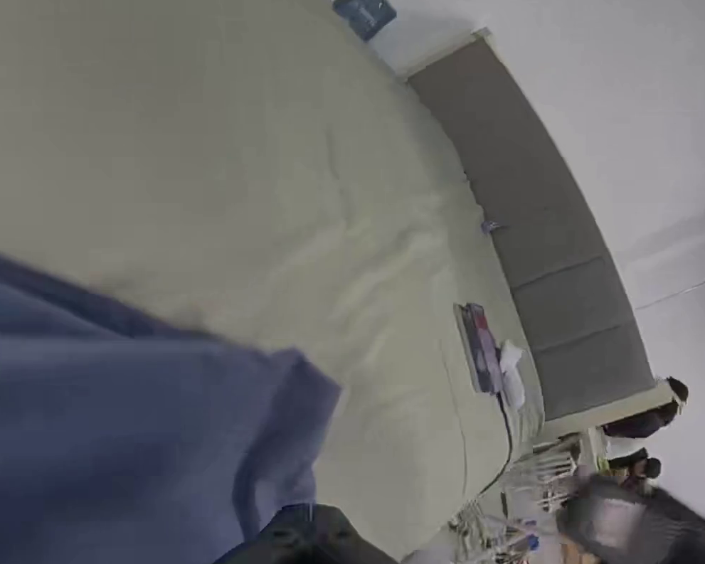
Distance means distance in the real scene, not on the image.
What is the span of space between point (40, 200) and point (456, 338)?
54.6cm

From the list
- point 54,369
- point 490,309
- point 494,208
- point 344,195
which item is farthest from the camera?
point 494,208

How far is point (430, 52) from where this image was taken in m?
1.270

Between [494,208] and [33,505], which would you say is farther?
[494,208]

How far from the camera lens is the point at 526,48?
1.322 meters

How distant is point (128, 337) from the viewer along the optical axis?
16.6 centimetres

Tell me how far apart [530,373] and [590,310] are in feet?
0.712

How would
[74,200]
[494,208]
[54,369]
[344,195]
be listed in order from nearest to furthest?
[54,369], [74,200], [344,195], [494,208]

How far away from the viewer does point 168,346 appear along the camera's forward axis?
180 mm

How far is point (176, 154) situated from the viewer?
24.9cm

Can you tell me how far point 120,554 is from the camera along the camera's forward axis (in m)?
0.117

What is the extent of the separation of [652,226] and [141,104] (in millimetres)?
1583

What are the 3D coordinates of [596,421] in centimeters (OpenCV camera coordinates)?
(61.0, 31.9, 84.4)

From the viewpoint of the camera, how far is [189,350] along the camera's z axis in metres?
0.189

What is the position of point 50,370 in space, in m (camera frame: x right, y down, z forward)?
(-0.118, 0.031, 0.126)

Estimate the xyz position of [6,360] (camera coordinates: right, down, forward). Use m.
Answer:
(-0.128, 0.025, 0.111)

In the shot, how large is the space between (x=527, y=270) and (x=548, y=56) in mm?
1027

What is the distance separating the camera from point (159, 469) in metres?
0.151

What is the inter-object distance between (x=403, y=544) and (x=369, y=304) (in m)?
0.224

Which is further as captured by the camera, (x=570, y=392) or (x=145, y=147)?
(x=570, y=392)

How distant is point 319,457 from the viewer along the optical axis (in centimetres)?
24.5

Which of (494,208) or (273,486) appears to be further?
(494,208)

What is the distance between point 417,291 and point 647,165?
1284mm
